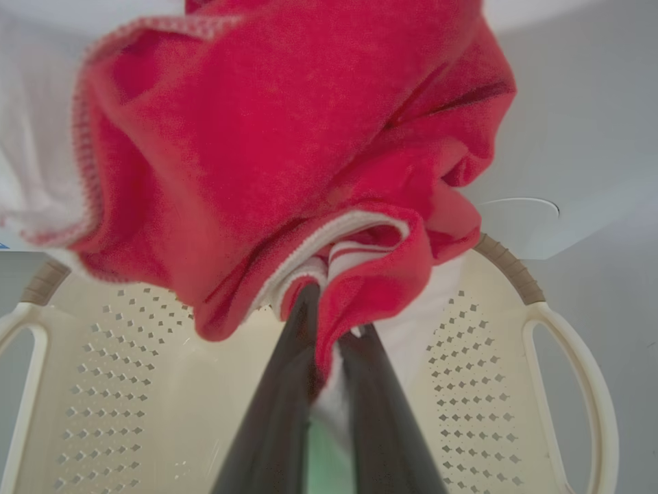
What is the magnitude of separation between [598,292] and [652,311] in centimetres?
8.3

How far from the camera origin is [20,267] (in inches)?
12.62

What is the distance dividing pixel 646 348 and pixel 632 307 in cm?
5.3

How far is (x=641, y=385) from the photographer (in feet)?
1.22

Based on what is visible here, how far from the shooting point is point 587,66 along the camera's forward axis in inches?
6.85

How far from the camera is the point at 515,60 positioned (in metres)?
0.17

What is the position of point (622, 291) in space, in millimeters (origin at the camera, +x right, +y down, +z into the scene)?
(388, 59, 424)

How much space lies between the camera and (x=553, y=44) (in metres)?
0.16

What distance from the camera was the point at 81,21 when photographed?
0.480 ft

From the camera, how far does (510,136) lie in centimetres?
22.3

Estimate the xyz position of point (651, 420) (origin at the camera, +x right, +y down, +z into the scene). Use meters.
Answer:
(0.373, 0.200, 0.356)

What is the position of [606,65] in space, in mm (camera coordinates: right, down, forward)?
(147, -96, 173)

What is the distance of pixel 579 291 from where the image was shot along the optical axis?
1.358 feet

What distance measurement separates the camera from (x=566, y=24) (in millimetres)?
153
